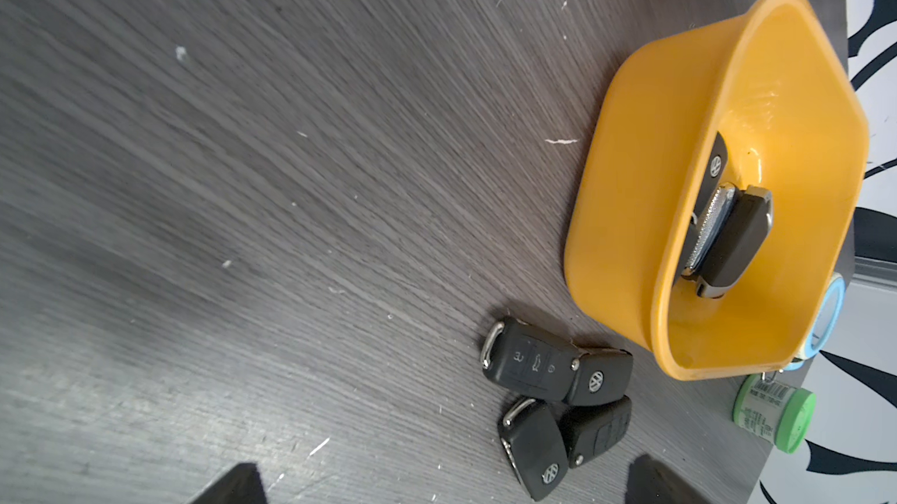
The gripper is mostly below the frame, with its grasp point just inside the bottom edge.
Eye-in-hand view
How far is the yellow box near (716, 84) from where the picture was taken in centimetres? Roughly is fine.

15cm

How far away is the black car key near (530, 439) from the hand's fingertips in centimetres? Roughly is fine.

14cm

Checking alignment with the yellow box: does the arm go left or right?

Right

